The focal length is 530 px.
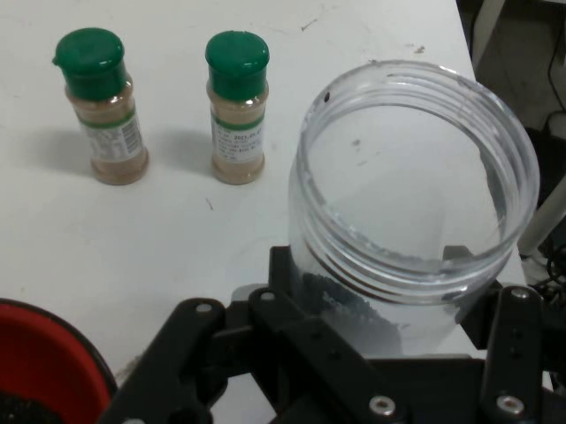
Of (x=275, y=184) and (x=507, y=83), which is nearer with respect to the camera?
(x=275, y=184)

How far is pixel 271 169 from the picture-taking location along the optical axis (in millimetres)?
380

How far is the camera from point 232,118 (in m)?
0.320

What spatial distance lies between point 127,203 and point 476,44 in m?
1.005

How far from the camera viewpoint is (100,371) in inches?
9.18

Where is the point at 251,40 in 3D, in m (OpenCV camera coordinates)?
(-0.018, -0.097, 0.303)

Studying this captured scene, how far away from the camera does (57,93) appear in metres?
0.406

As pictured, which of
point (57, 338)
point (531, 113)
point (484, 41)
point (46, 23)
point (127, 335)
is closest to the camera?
point (57, 338)

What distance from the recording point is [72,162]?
1.217ft

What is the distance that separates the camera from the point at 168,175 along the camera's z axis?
14.59 inches

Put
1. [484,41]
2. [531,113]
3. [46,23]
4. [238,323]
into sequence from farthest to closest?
[531,113]
[484,41]
[46,23]
[238,323]

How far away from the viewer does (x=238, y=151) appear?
0.344 meters

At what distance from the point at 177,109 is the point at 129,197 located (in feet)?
0.281

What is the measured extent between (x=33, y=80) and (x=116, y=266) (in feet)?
0.592

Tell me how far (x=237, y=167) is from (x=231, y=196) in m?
0.022

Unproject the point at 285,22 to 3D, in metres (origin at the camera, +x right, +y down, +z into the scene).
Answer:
(0.001, -0.167, 0.474)

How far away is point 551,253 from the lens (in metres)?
0.960

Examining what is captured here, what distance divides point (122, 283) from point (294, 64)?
0.231 m

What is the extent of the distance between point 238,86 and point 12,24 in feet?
0.859

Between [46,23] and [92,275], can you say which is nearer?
[92,275]

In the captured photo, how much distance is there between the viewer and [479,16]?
1.102 meters

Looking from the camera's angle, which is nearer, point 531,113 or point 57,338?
point 57,338

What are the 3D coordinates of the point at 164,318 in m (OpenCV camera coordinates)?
(-0.070, 0.062, 0.313)
